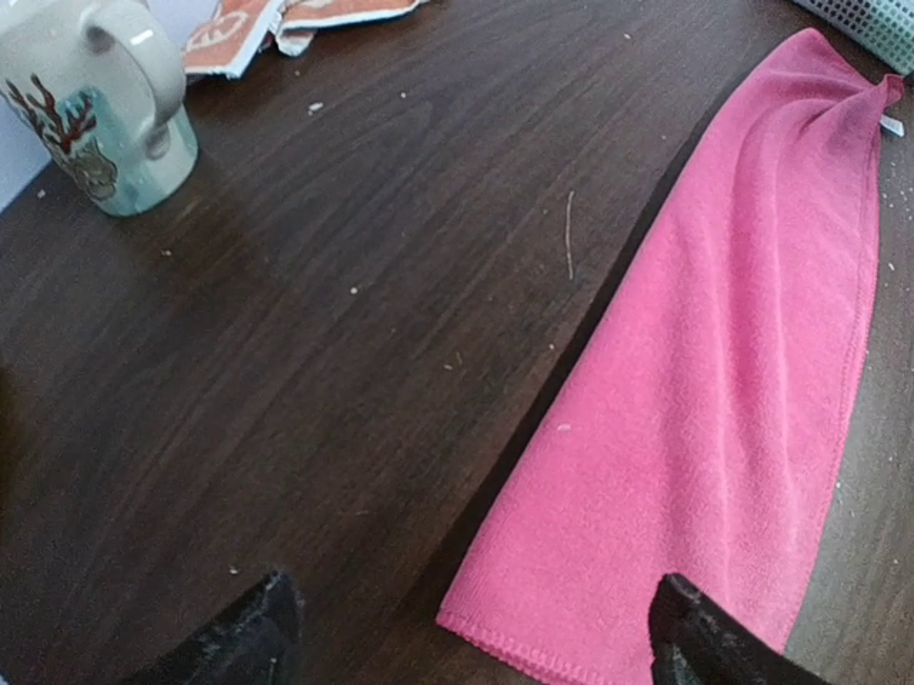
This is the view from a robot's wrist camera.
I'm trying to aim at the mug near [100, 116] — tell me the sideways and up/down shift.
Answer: 175 mm left and 124 mm up.
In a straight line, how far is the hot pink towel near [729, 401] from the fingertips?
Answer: 150 mm.
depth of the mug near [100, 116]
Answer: 160 mm.
